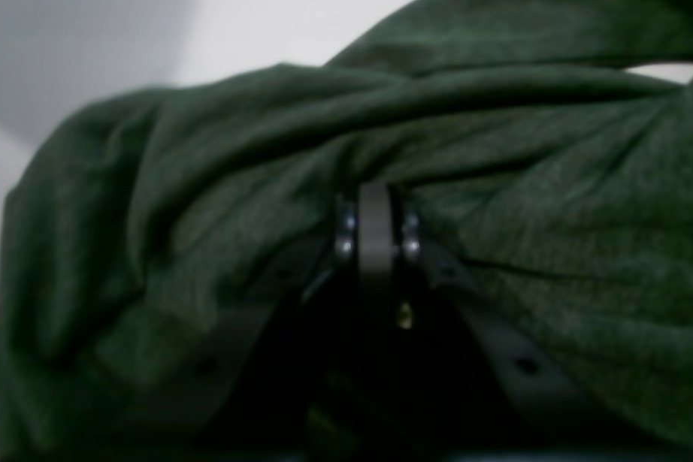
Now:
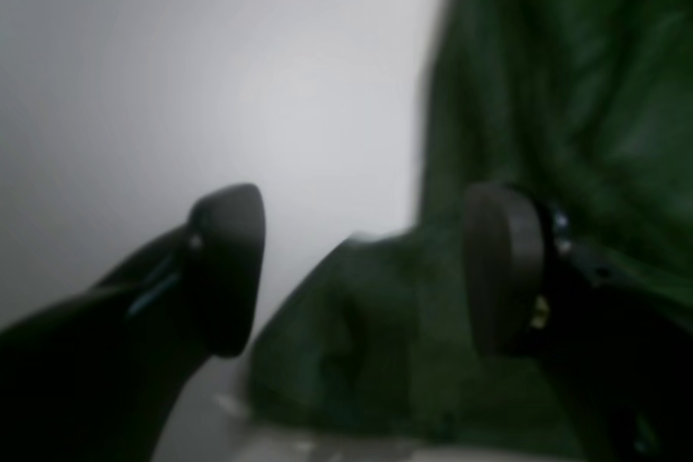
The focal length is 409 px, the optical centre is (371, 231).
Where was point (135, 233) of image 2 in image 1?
out of view
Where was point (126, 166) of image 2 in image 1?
out of view
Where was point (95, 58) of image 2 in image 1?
out of view
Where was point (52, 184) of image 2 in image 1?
out of view
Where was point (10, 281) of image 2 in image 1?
out of view
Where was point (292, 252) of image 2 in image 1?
out of view
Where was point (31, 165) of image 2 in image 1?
out of view
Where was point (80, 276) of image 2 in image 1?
out of view
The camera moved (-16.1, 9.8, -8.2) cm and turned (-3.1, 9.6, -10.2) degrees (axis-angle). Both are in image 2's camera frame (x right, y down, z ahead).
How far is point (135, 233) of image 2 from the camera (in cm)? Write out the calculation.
In image 1: out of view, so can't triangulate
Depth by eye ≈ 21.1 cm
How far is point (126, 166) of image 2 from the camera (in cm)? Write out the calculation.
In image 1: out of view, so can't triangulate
Depth by eye ≈ 21.1 cm
